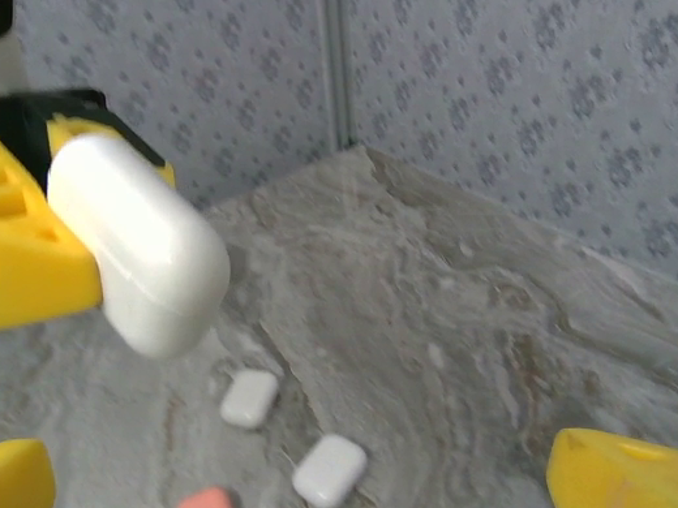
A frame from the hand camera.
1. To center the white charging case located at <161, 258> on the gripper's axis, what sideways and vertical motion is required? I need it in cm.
left: 3.0 cm, up: 2.6 cm
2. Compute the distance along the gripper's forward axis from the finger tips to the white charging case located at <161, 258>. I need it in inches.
around 1.2 in
